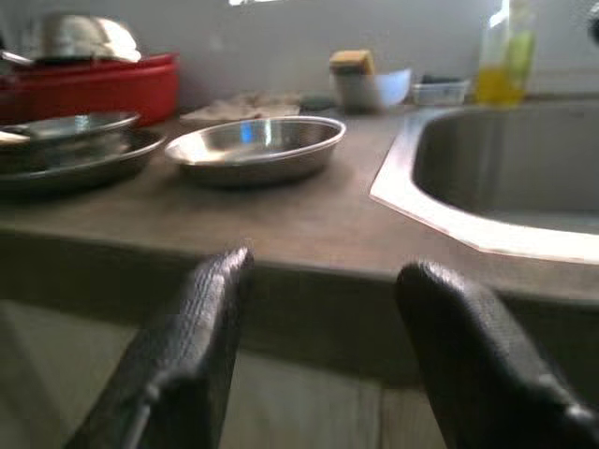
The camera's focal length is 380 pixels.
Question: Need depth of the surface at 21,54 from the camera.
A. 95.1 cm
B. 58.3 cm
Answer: B.

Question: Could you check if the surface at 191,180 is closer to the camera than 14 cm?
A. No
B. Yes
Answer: A.

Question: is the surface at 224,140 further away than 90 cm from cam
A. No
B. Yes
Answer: A.

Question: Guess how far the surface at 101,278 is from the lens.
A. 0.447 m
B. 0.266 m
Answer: B.

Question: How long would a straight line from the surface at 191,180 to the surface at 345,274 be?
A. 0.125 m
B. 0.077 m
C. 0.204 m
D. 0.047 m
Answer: C.

